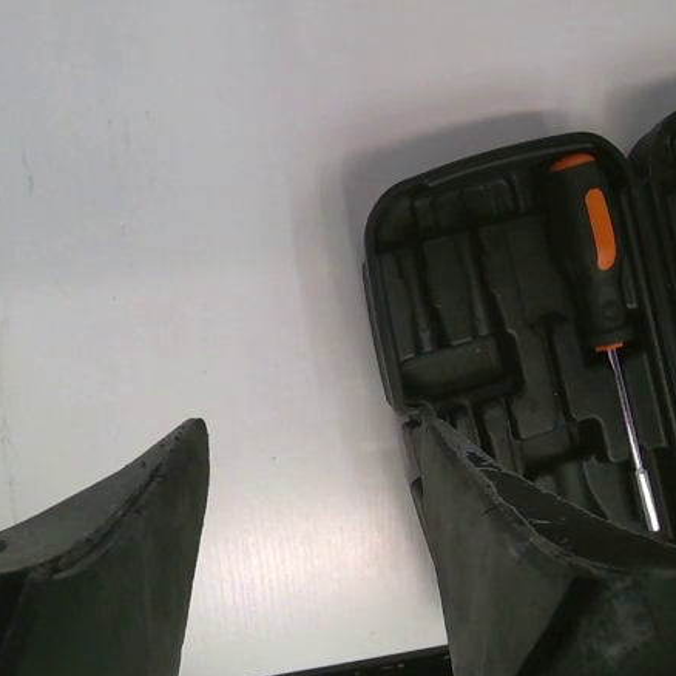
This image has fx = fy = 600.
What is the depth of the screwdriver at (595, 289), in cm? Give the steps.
Physical span ≈ 19.6 cm
Endpoints: (568, 157), (646, 526)
Span in the image = sqrt((646 - 568)^2 + (526 - 157)^2) = 377 px
Depth = focal length * physical span / span in the image = 600 * 19.6 / 377 = 31.2 cm
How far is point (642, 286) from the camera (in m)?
0.30
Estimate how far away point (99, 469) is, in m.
0.30
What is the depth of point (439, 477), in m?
0.13
